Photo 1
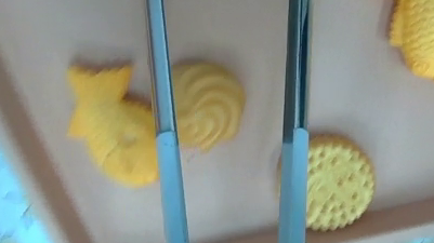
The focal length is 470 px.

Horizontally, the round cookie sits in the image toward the right.
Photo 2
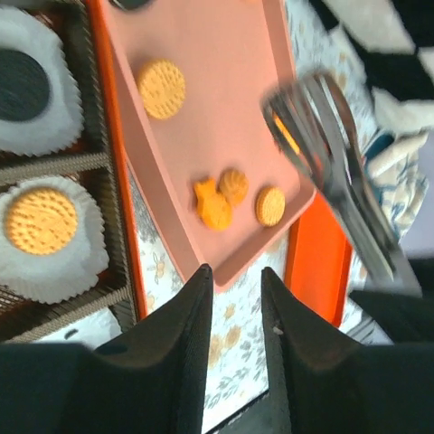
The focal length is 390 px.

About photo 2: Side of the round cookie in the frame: left.
